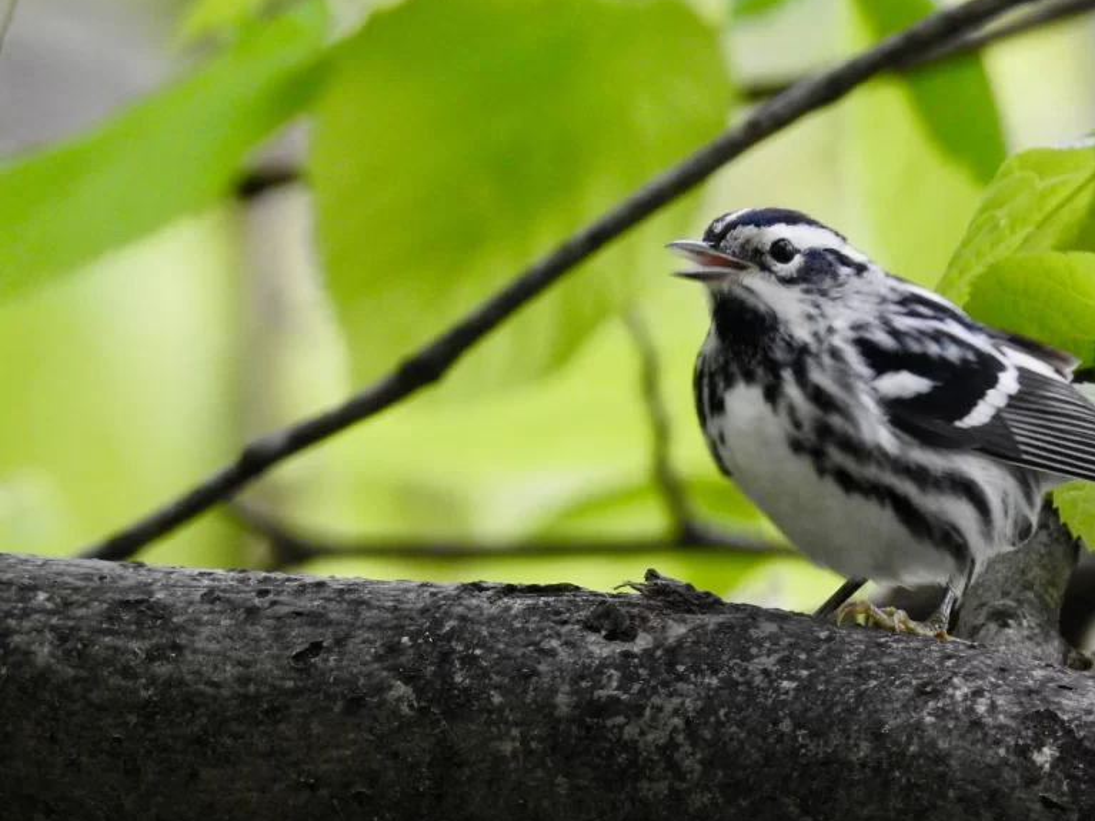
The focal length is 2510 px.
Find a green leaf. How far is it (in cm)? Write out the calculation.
Pixel: (500, 160)
Edge pixels: (340, 309), (673, 2)
Size in the image = √((673 - 340)² + (309 - 2)²) = 453 px
True size ≈ 8.5 cm
Depth = focal length · true size / size in the image = 2510 · 8.5 / 453 = 47.1 cm
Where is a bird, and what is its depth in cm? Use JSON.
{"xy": [897, 413], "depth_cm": 48.7}
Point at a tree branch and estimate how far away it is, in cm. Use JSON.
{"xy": [725, 153], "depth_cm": 48.1}
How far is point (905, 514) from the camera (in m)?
0.479
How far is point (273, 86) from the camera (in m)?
0.459
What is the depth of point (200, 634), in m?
0.371
